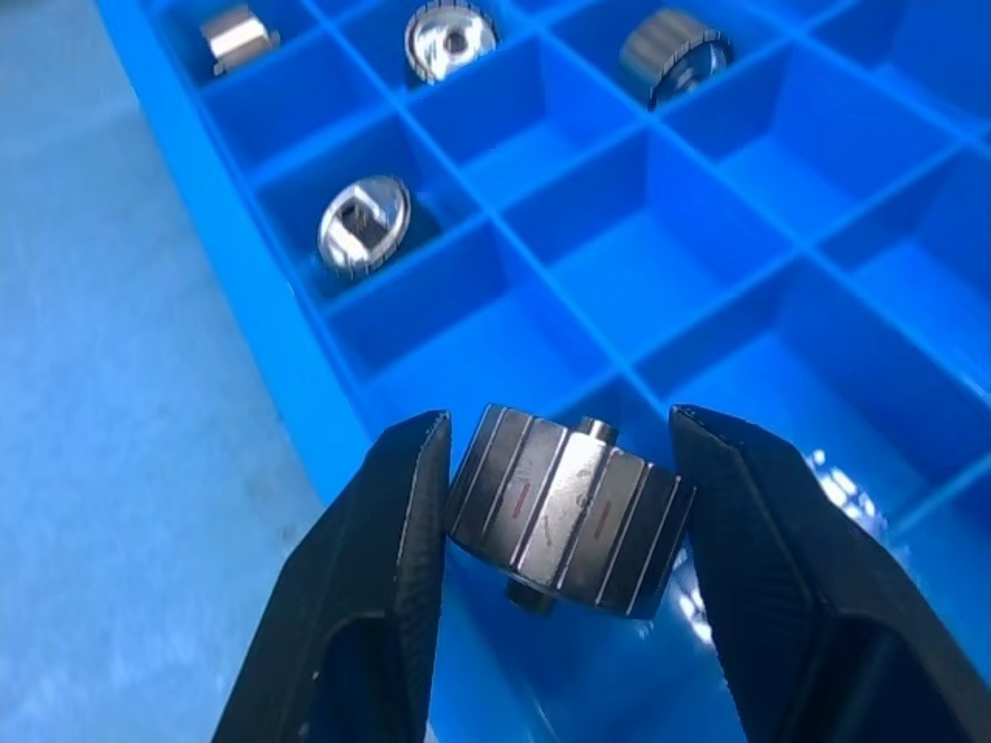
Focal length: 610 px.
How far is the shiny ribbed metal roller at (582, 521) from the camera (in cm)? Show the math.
True span ≈ 3.4 cm
Edges: (456, 477), (676, 555)
Span in the image = sqrt((676 - 456)^2 + (555 - 477)^2) = 233 px
Distance = focal length * true span / span in the image = 610 * 3.4 / 233 = 8.9 cm
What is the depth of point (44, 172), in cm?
25.3
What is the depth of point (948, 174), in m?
0.145
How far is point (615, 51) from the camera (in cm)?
20.1
